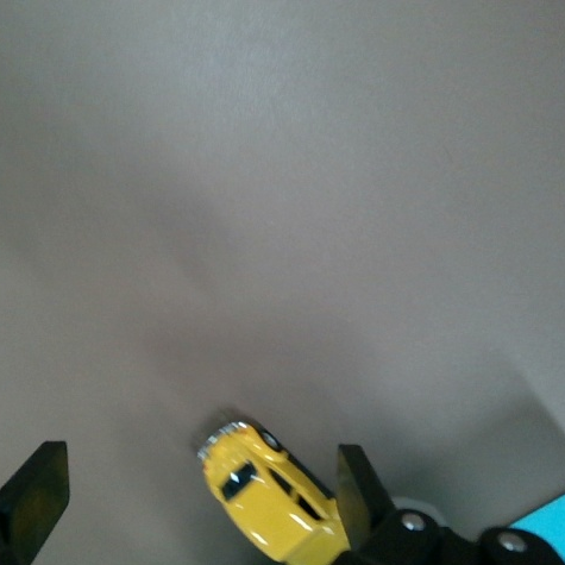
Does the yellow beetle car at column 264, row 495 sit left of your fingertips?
no
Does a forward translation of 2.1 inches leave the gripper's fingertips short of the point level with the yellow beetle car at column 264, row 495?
yes
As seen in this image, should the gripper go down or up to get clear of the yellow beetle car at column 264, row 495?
up
